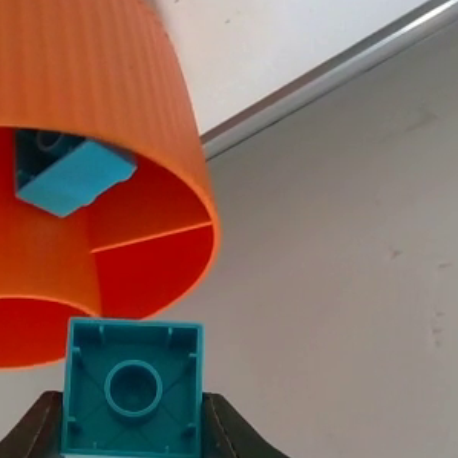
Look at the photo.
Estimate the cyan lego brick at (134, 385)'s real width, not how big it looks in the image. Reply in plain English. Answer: 31 millimeters
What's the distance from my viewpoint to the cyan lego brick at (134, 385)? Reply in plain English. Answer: Approximately 145 millimeters.
